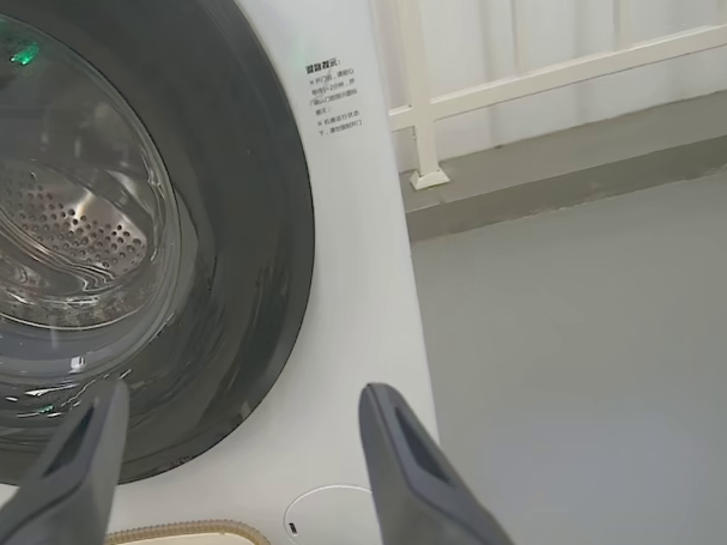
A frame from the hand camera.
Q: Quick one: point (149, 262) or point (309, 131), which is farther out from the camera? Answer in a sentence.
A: Point (149, 262) is the farther one.
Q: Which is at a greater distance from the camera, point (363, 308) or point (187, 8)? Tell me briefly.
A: Point (363, 308), by depth.
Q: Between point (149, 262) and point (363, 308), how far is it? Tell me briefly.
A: Looks like 173 millimeters.
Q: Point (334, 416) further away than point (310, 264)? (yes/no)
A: yes
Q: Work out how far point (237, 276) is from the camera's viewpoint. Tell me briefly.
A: Roughly 402 millimeters from the viewpoint.
